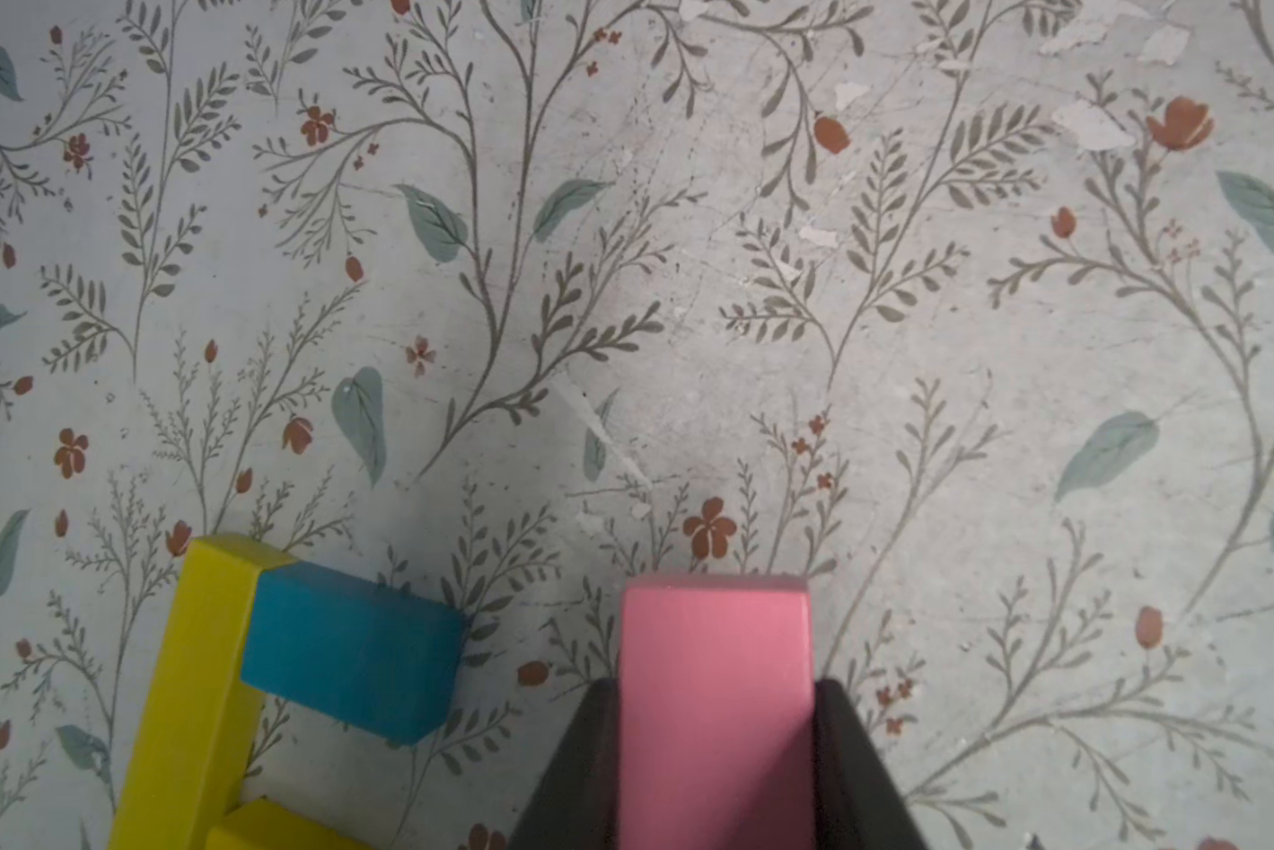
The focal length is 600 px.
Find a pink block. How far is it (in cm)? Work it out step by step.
Location: (715, 771)
Opposite edges: (619, 742), (812, 742)
Size in pixels = 812 - 619 = 193 px
Physical size: about 2.6 cm
Depth = focal length * physical size / size in pixels = 600 * 2.6 / 193 = 8.1 cm
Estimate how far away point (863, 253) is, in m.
0.15
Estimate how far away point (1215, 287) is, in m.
0.14
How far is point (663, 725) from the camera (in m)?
0.08
